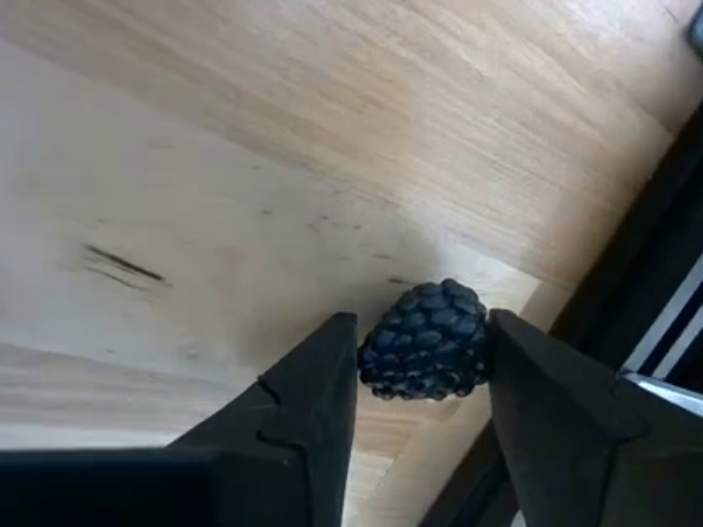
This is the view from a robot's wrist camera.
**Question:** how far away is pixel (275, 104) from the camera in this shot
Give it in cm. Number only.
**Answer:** 8.3

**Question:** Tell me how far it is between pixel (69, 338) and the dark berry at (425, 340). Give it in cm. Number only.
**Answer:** 6.0

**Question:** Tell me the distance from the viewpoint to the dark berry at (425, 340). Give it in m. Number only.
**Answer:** 0.098

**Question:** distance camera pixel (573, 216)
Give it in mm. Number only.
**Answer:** 114

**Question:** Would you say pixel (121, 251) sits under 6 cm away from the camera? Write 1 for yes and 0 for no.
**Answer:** 0

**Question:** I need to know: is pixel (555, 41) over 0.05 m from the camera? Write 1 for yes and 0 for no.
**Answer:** 1

